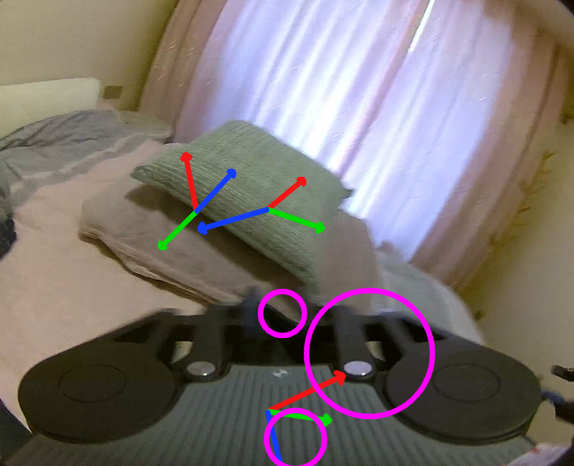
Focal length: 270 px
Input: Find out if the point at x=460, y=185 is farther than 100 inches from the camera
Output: No.
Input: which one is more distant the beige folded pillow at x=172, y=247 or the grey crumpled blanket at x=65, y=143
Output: Seen from the camera, of the beige folded pillow at x=172, y=247 and the grey crumpled blanket at x=65, y=143 the further one is the grey crumpled blanket.
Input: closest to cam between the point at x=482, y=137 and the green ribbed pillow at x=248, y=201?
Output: Between the point at x=482, y=137 and the green ribbed pillow at x=248, y=201, the lens is nearest to the green ribbed pillow at x=248, y=201.
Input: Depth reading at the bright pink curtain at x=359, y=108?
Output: The distance from the camera to the bright pink curtain at x=359, y=108 is 52.2 inches.
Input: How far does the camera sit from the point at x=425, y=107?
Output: The point at x=425, y=107 lies at roughly 47.7 inches from the camera.
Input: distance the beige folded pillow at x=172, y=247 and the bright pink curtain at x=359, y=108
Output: Straight-line distance, the beige folded pillow at x=172, y=247 to the bright pink curtain at x=359, y=108: 49.9 inches.
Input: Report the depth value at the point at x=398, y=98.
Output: Measured from the camera, the point at x=398, y=98 is 48.8 inches away.
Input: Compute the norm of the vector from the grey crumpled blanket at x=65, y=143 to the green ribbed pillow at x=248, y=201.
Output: distance from the grey crumpled blanket at x=65, y=143 to the green ribbed pillow at x=248, y=201 is roughly 30.7 inches
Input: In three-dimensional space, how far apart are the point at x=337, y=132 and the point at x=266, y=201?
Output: Measured in 3D, the distance from the point at x=337, y=132 to the point at x=266, y=201 is 43.0 inches.
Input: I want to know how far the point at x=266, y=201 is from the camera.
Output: Along the camera's viewing axis, the point at x=266, y=201 is 20.0 inches out.
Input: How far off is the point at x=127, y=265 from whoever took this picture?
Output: The point at x=127, y=265 sits 19.4 inches from the camera.
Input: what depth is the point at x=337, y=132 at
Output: From where the picture was taken, the point at x=337, y=132 is about 55.7 inches away.
